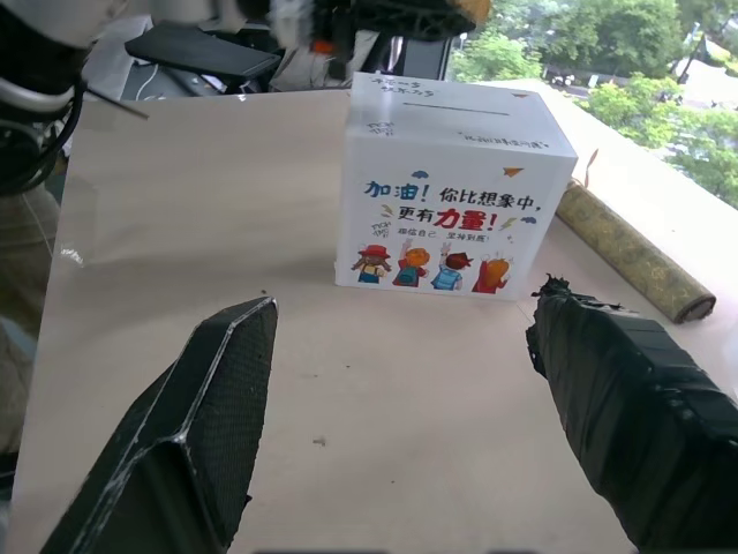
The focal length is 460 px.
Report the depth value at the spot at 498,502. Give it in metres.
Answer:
0.279
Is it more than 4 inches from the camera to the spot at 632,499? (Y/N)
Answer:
N
